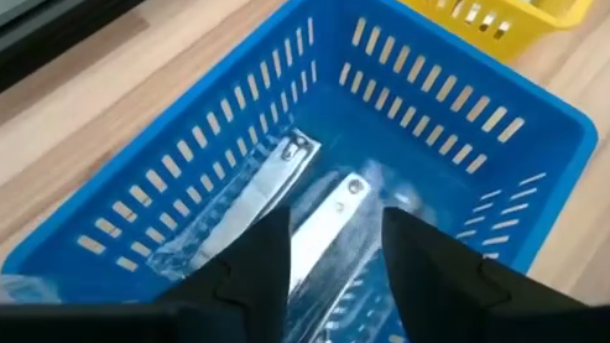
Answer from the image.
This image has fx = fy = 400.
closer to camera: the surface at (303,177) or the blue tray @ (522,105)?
That would be the blue tray @ (522,105).
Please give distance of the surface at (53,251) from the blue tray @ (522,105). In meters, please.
Roughly 0.155 meters.
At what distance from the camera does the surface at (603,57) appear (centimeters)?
About 21.2 centimeters from the camera.
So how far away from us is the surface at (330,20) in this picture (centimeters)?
Its depth is about 16.3 centimeters.
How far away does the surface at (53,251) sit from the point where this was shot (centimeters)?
Maybe 11.3 centimeters.
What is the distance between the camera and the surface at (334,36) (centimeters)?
Depth: 17.0 centimeters.
